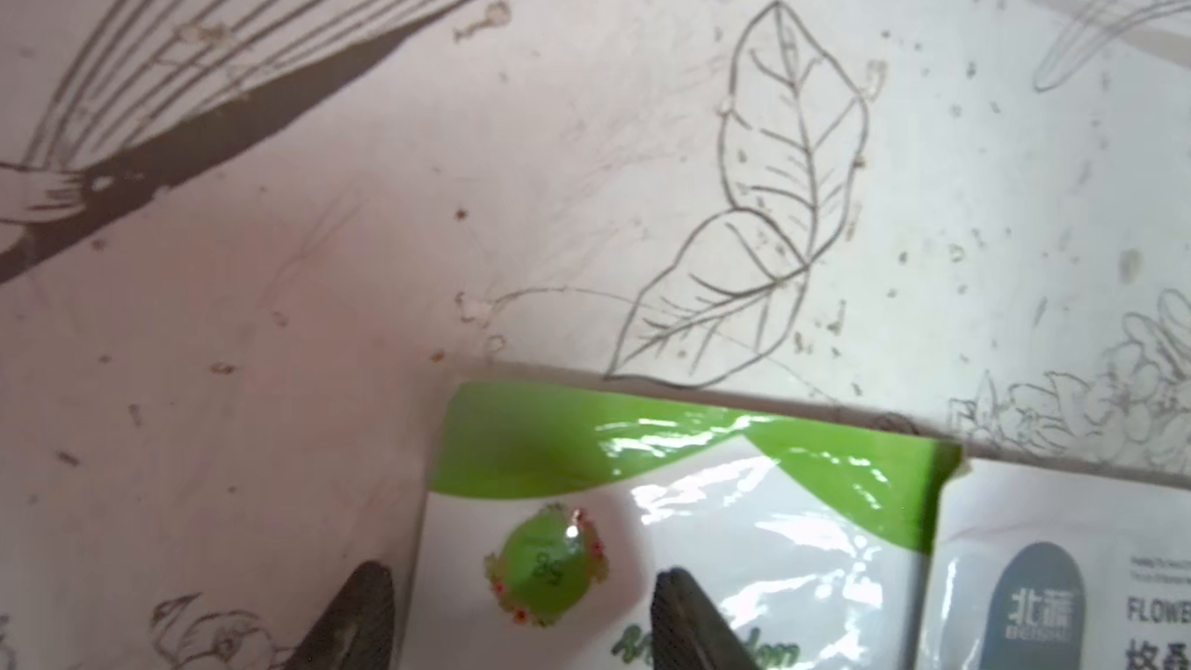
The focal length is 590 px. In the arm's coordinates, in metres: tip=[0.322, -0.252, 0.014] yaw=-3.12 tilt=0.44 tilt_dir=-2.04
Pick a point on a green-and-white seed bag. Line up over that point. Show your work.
Green-and-white seed bag: pixel (679, 534)
Where the gripper would land: (523, 590)
Error right in the picture ≈ 0.027 m
Error up in the picture ≈ 0.006 m
Picture right, in the arm's axes = (cos(yaw), sin(yaw)) = (cos(-3.12), sin(-3.12)) = (-1.000, -0.022)
Picture up, in the arm's axes = (-sin(yaw), cos(yaw)) = (0.022, -1.000)
Move = error right × picture right + error up × picture up = 0.027 × (-1.000, -0.022) + 0.006 × (0.022, -1.000) = (-0.027, -0.007) m
Goal = tip + move = (0.322, -0.252) + (-0.027, -0.007) = (0.295, -0.259) m
Length of the move = √((-0.027)² + (-0.007)²) = 0.028 m
Lined up to begin with (within 0.02 m)? 0.028 ≥ 0.02, so no
